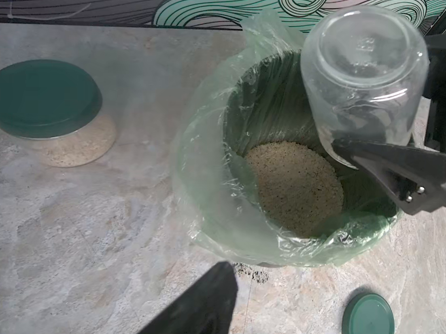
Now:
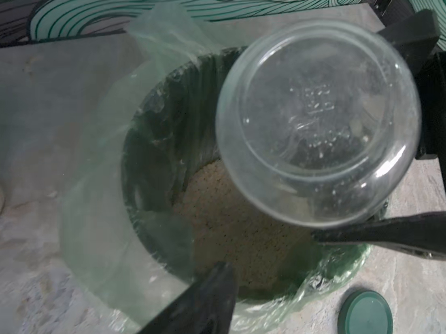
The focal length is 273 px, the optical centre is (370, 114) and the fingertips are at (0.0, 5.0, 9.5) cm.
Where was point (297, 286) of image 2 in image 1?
[328, 235]
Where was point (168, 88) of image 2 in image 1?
[260, 69]
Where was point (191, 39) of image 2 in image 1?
[281, 38]
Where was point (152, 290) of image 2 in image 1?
[230, 204]
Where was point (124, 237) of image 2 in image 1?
[216, 165]
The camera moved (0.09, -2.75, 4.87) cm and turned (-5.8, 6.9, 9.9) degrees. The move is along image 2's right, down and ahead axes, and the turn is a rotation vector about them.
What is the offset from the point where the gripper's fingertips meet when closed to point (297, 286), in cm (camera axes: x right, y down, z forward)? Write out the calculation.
In image 1: (328, 235)
Lens distortion: small
Corrected for the turn = (328, 235) rotated by (5.8, -6.9, -9.9) degrees = (315, 214)
Disparity in y = 214 − 286 = -72 px
Pixels from centre = 214 − 114 = 100 px
Depth = (focal length × move down − pixels from centre × move ahead) ÷ disparity = (273 × (-2.75) − 100 × 4.87) ÷ (-72) = (-750.75 − 487) ÷ (-72) = -1237.75 ÷ (-72) = 17.2 cm
Right of the camera ≈ -4.6 cm
Down from the camera ≈ 10.2 cm
Offset = (right, down, depth) − fingertips = (-4.6, 10.2, 17.2) − (0.0, 5.0, 9.5) = (-4.6, 5.2, 7.7) cm
Between the fingers? no
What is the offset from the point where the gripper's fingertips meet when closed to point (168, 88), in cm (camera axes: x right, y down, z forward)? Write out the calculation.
In image 1: (260, 69)
Lens distortion: small
Corrected for the turn = (260, 69) rotated by (5.8, -6.9, -9.9) degrees = (208, 61)
Disparity in x = 208 − 168 = 40 px
Pixels from centre = 208 − 370 = -162 px
Depth = (focal length × move right − pixels from centre × move ahead) ÷ disparity = (273 × 0.09 − (-162) × 4.87) ÷ 40 = (24.57 − (-788.94)) ÷ 40 = 813.51 ÷ 40 = 20.3 cm
Right of the camera = (x − centre x) × depth ÷ focal length = (168 − 370) × 20.3 ÷ 273 = -15.0 cm
Down from the camera = (y − centre y) × depth ÷ focal length = (88 − 114) × 20.3 ÷ 273 = -1.9 cm
Offset = (right, down, depth) − fingertips = (-15.0, -1.9, 20.3) − (0.0, 5.0, 9.5) = (-15.0, -6.9, 10.8) cm
Between the fingers? no
